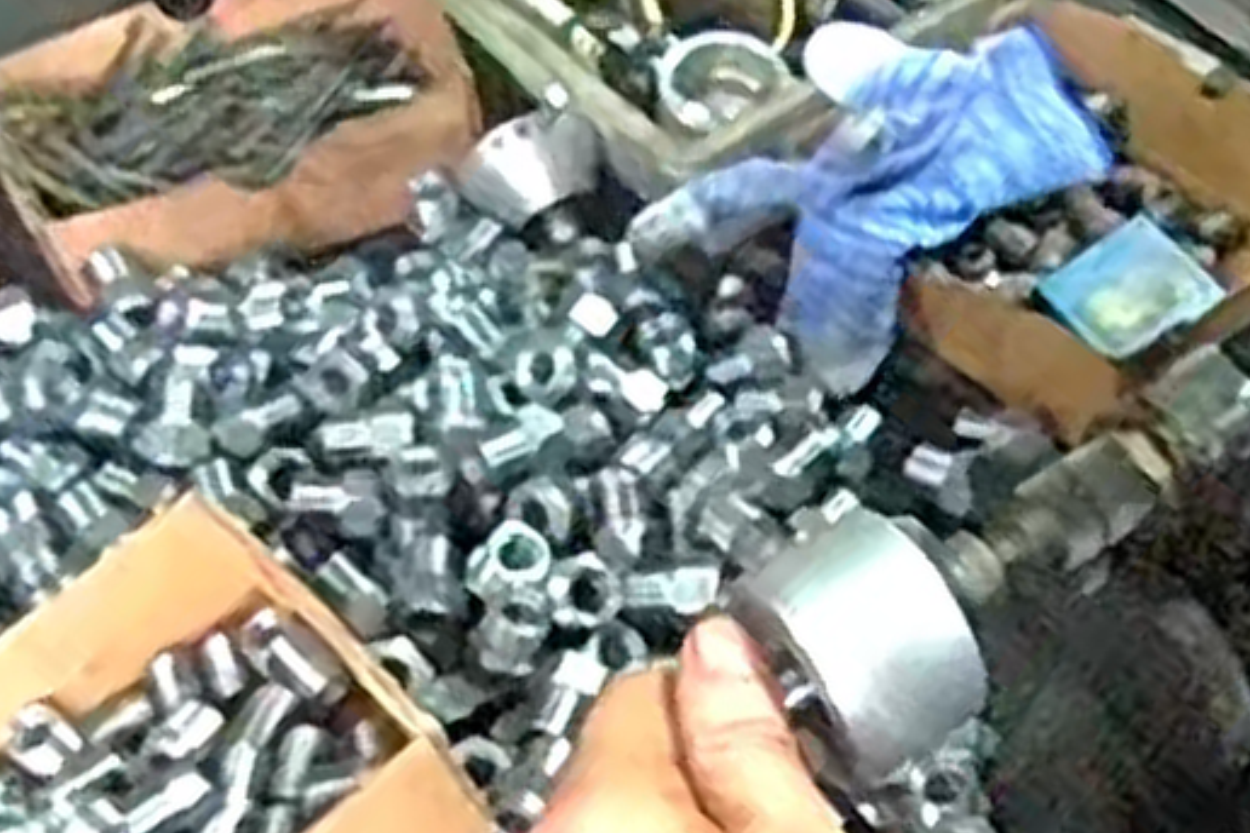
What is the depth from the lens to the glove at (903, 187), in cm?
62.7
